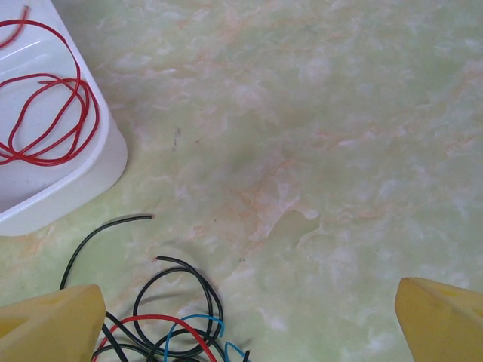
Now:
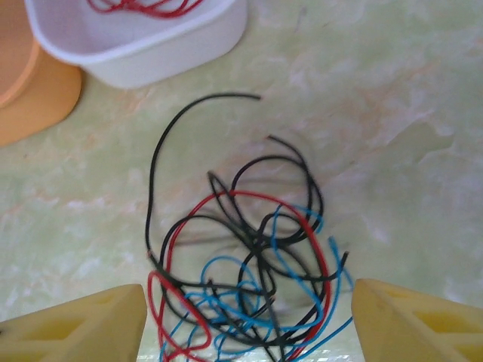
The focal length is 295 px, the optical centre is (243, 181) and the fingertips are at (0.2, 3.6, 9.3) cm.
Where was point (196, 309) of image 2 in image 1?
out of view
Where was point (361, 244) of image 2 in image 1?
[262, 337]
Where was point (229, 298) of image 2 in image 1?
out of view
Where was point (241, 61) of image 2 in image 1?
[130, 185]
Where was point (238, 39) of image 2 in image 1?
[122, 169]
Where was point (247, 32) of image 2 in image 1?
[132, 159]
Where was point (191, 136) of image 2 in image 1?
[93, 265]
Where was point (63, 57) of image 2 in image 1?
out of view
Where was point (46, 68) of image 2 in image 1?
out of view
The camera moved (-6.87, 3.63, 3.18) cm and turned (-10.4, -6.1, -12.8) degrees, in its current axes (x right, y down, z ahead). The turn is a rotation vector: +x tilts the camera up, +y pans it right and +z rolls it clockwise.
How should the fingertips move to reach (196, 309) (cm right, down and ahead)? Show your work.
Match in image 1: out of view, so can't triangulate
Estimated depth ~ 21.0 cm
Right of the camera = (x - centre x) * depth / focal length = (196 - 243) * 21.0 / 295 = -3.3 cm
Down from the camera = (y - centre y) * depth / focal length = (309 - 181) * 21.0 / 295 = 9.1 cm
Offset = (right, down, depth) - fingertips = (-3.3, 9.1, 21.0) - (0.2, 3.6, 9.3) = (-3.5, 5.5, 11.7) cm
Between the fingers? no
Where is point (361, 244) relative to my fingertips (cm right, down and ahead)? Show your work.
Match in image 1: (262, 337)
Lens distortion: small
Without the rotation = (262, 337) rotated by (10.4, 6.1, 12.8) degrees = (264, 279)
Shift in x = 264 - 361 = -97 px
Pixels from centre = 264 - 243 = 21 px
Depth = (focal length * move right - pixels from centre * move ahead) / shift = (295 * (-6.87) - 21 * 3.18) / (-97) = (-2026.65 - 66.78) / (-97) = -2093.43 / (-97) = 21.6 cm
Right of the camera = (x - centre x) * depth / focal length = (361 - 243) * 21.6 / 295 = 8.6 cm
Down from the camera = (y - centre y) * depth / focal length = (244 - 181) * 21.6 / 295 = 4.6 cm
Offset = (right, down, depth) - fingertips = (8.6, 4.6, 21.6) - (0.2, 3.6, 9.3) = (8.4, 1.0, 12.3) cm
Between the fingers? no
